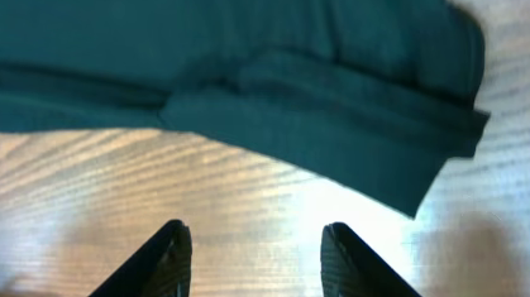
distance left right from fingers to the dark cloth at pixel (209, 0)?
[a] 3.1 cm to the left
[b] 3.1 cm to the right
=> a
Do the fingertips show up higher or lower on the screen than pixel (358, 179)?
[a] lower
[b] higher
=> a
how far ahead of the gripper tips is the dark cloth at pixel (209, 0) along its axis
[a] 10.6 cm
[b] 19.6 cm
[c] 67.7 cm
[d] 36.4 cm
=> b
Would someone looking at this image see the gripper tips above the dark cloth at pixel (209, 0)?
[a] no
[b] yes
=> a
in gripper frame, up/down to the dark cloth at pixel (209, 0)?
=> 1.5 cm up
